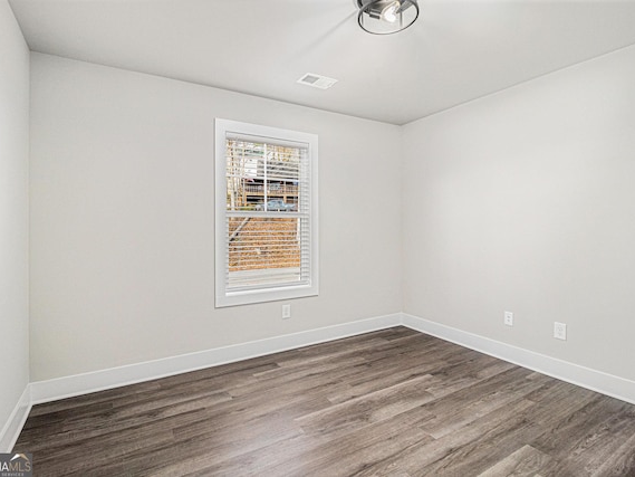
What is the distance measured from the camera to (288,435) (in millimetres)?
2144

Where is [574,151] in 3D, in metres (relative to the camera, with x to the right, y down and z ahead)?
(2.00, -0.68, 2.81)

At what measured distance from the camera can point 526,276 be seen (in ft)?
10.3

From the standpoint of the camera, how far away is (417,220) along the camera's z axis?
4.26 m

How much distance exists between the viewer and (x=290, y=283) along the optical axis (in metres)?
3.75

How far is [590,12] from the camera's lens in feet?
6.92

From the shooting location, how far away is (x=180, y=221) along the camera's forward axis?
121 inches

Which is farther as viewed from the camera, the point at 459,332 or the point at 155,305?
the point at 459,332

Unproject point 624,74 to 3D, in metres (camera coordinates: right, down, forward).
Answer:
(2.16, -1.15, 2.53)

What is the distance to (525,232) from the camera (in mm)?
3152

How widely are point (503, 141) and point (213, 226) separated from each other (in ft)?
9.03

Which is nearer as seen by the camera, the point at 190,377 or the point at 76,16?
the point at 76,16

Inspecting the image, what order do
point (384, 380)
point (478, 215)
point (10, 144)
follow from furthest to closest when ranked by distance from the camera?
1. point (478, 215)
2. point (384, 380)
3. point (10, 144)

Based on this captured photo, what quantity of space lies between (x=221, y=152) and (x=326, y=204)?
1.22 meters

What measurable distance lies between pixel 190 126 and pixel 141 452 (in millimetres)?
2414

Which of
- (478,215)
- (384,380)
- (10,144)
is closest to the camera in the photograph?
(10,144)

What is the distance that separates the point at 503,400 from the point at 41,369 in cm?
327

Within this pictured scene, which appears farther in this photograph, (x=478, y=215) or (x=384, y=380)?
(x=478, y=215)

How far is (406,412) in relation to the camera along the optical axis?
7.85 ft

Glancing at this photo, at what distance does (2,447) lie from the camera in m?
1.88

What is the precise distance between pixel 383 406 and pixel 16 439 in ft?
7.30

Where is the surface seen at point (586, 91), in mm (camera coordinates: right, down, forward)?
(2033, -1113, 2728)

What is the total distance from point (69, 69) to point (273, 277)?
2356 mm
